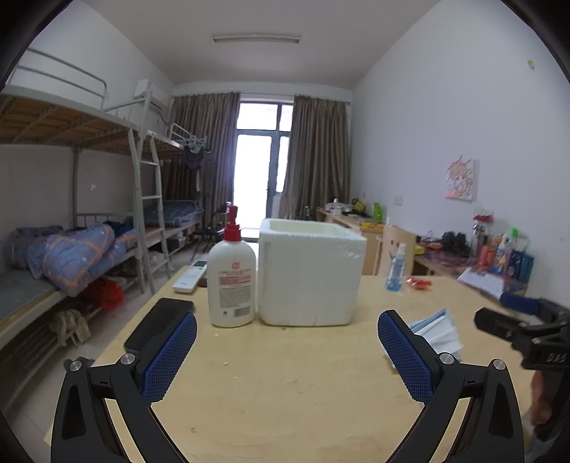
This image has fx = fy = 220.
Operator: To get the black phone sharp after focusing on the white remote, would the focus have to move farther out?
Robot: no
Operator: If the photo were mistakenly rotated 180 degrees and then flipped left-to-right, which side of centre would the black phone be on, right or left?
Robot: left
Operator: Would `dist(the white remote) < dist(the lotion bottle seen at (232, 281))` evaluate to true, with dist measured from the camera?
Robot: no
